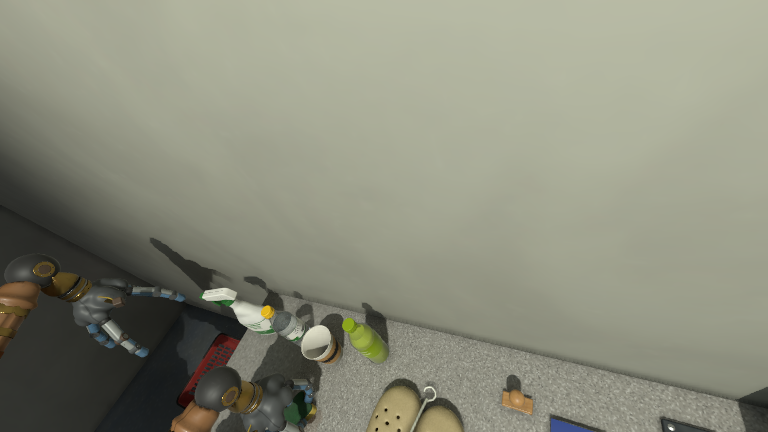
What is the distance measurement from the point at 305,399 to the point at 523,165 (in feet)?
2.685

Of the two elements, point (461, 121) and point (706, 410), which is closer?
point (461, 121)

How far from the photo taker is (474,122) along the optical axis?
28.0cm

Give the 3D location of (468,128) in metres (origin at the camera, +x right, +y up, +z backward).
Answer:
(0.083, 0.086, -0.287)

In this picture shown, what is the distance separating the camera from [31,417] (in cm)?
179.9

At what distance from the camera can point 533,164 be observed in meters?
0.295

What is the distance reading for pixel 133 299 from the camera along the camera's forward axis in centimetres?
223.3

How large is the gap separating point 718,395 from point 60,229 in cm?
271.9

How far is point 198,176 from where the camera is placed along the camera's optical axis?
1.847ft

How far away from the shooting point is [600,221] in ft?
1.064

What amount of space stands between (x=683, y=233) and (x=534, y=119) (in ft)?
0.682

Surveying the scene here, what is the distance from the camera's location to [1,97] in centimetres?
57.5

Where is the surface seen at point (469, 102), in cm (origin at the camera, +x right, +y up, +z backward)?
(7.8, 10.3, -26.6)

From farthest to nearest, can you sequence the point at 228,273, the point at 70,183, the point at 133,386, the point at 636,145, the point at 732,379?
the point at 133,386 > the point at 228,273 > the point at 70,183 > the point at 732,379 > the point at 636,145

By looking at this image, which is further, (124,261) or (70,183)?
(124,261)

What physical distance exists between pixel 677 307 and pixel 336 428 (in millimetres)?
754

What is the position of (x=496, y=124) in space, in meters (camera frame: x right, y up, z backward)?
(0.106, 0.086, -0.274)

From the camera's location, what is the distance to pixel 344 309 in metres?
0.963

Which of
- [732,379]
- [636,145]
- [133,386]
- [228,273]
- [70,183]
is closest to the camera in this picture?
[636,145]

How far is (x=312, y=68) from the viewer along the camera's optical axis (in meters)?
0.292

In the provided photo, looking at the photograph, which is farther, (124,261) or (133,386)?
(133,386)

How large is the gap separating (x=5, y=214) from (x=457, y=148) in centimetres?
263.2

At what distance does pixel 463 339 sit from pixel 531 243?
1.599 ft
